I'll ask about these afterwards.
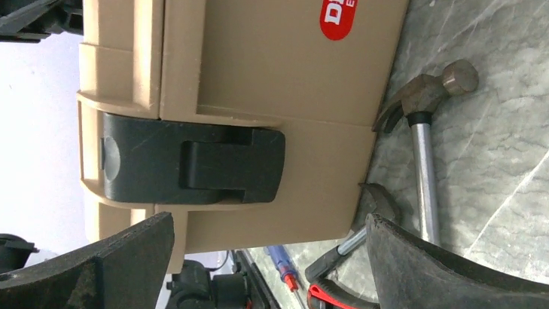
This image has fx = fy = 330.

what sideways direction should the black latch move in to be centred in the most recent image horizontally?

right

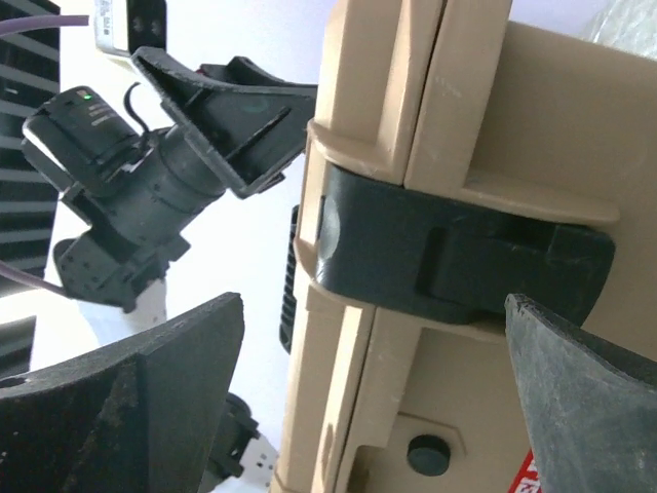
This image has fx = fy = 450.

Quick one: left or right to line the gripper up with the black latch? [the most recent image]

right

